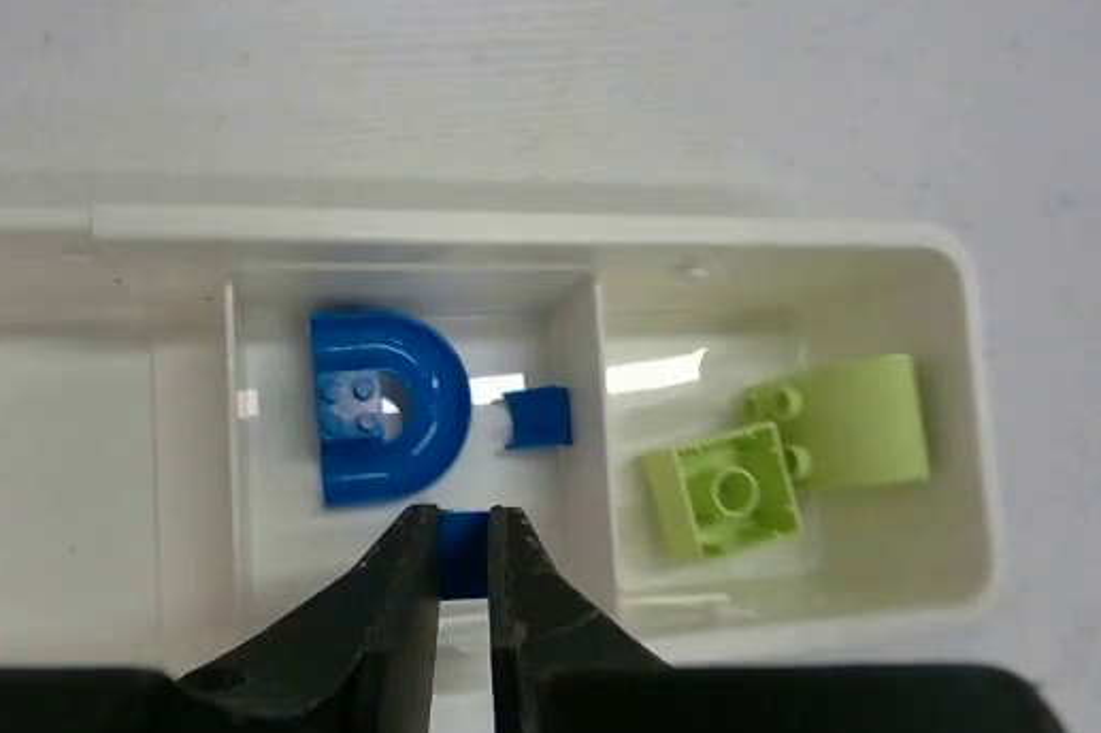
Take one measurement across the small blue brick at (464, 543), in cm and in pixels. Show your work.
True span ≈ 1.5 cm
Opposite edges: (464, 512), (464, 599)
Span in pixels = 599 - 512 = 87 px
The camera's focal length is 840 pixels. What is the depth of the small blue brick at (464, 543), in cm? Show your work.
Distance from the camera = focal length × true span / span in pixels = 840 × 1.5 / 87 = 14.5 cm
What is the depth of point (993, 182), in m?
0.282
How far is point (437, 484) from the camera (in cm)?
22.7
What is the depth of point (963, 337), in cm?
20.0
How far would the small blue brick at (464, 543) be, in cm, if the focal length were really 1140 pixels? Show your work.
Distance from the camera = focal length × true span / span in pixels = 1140 × 1.5 / 87 = 19.7 cm
